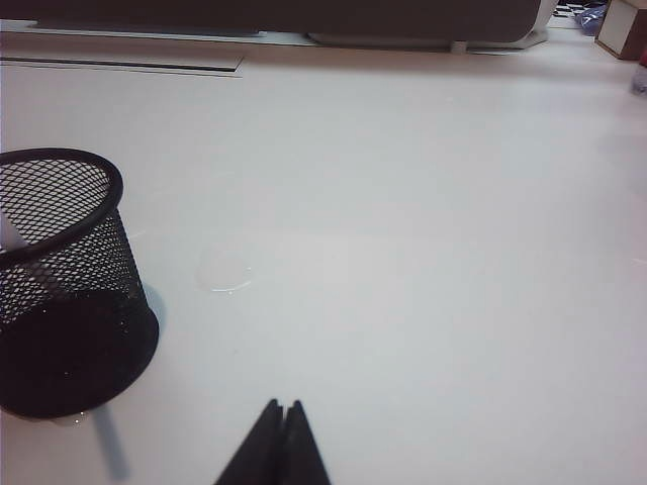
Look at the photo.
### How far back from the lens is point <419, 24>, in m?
0.697 meters

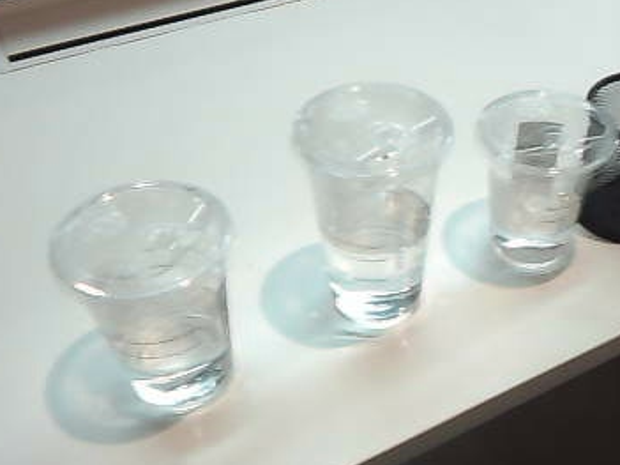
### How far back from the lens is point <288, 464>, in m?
0.484 meters

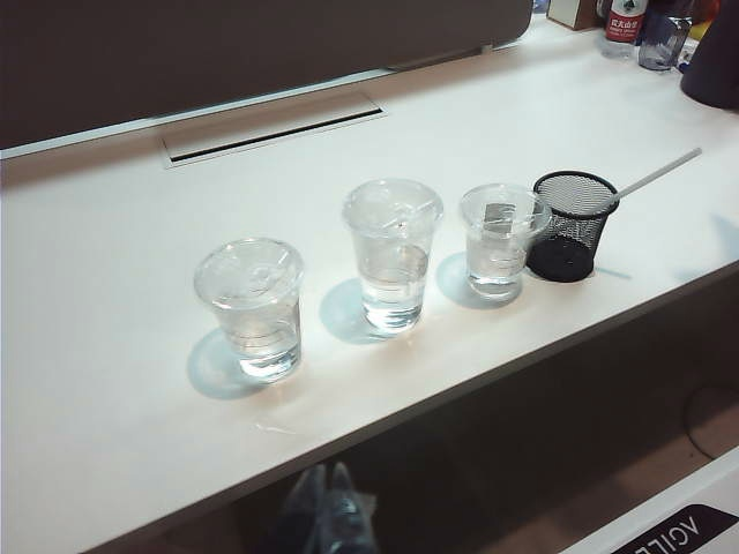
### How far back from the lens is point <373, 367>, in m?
0.541 meters

